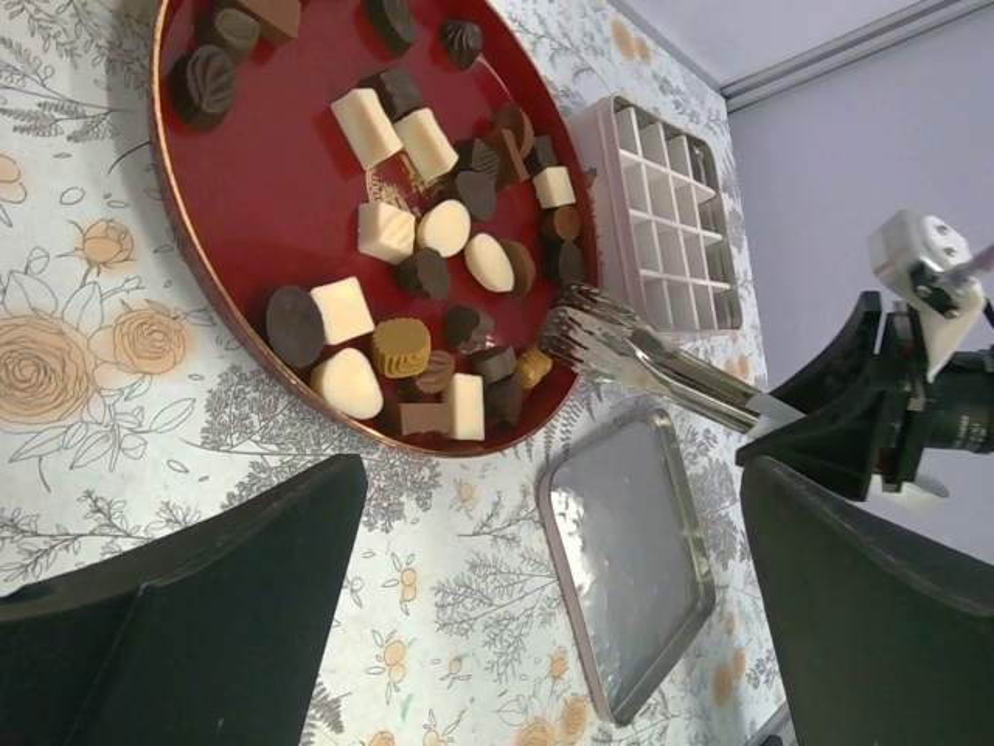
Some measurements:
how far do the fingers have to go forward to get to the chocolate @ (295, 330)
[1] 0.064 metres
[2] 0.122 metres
2
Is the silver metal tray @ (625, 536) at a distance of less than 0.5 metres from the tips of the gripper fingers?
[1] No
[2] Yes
2
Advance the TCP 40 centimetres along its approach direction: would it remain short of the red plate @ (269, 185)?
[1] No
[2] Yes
1
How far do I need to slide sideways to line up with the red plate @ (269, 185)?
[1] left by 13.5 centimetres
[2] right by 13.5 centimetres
1
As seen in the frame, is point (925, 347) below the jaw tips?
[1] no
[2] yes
1
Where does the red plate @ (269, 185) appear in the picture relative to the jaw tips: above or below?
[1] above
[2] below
1
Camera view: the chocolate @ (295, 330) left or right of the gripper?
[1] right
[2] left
2
